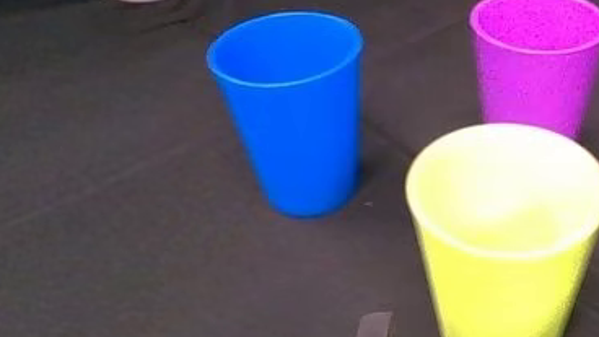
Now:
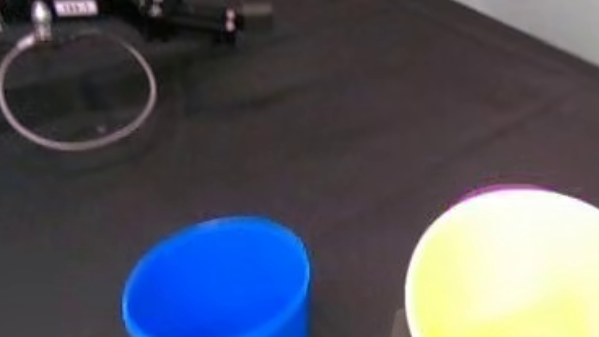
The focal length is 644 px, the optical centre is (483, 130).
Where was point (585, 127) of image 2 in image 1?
out of view
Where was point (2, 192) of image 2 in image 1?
[78, 45]
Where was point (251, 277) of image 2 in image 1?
[307, 65]
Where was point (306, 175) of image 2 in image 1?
hidden
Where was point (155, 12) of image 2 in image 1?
out of view
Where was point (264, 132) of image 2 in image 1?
out of view
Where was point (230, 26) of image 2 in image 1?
out of view
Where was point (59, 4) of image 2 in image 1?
out of view
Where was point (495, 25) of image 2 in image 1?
out of view
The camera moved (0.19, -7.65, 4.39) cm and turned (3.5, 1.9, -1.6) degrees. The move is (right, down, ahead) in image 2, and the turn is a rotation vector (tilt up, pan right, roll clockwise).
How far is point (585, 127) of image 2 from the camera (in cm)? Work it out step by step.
In image 1: out of view, so can't triangulate
Depth by eye ≈ 48.3 cm
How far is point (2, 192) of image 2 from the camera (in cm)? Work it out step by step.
In image 1: (78, 45)
Lens distortion: too large to triangulate
Depth by eye ≈ 37.9 cm
